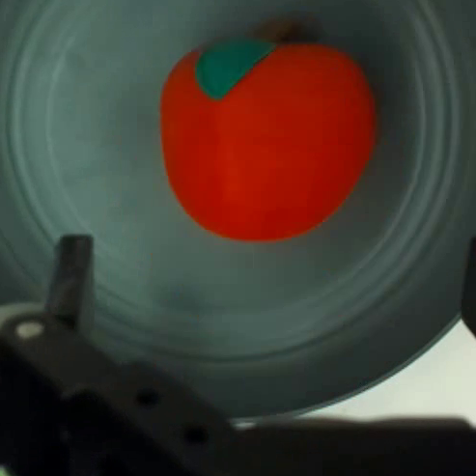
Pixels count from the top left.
I'm about to grab the red round plush. How wide is it? I need it in m. -> 0.081 m.
